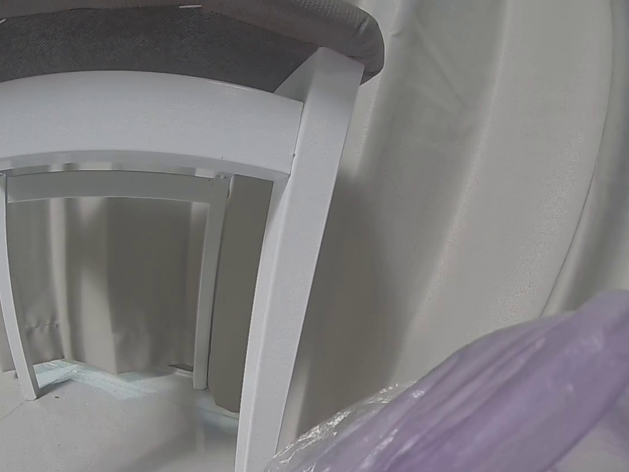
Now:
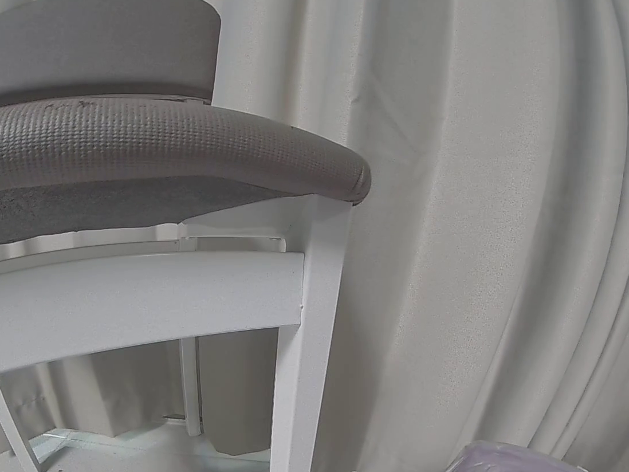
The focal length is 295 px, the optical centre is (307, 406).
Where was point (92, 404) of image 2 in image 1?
[101, 336]
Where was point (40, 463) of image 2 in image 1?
[39, 387]
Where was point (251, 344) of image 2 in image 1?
hidden
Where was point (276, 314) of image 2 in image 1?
[266, 157]
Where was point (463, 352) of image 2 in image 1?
[500, 319]
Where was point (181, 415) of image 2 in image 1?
[190, 366]
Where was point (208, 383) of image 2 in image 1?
[219, 328]
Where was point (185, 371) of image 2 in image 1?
[200, 317]
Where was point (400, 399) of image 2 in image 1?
[422, 369]
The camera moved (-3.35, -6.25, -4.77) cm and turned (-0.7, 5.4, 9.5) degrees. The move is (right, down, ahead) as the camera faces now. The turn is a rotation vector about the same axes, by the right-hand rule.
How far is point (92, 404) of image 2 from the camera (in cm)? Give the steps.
Same point in image 1: (101, 336)
Lens distortion: too large to triangulate
Depth: about 45.5 cm
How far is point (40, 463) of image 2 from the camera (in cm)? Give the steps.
Same point in image 1: (39, 387)
Lens distortion: too large to triangulate
Depth: about 45.1 cm
